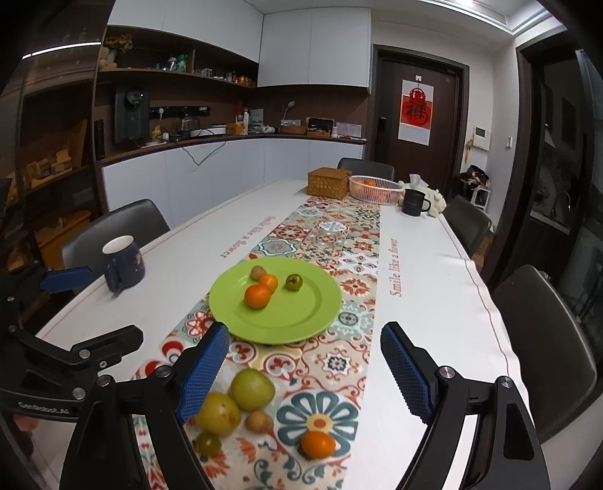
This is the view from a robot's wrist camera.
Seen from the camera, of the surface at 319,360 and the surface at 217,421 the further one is the surface at 319,360.
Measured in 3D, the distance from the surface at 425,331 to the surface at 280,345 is 24 cm.
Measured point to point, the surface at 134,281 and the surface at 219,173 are 127 cm apart.
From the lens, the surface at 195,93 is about 138 cm away.
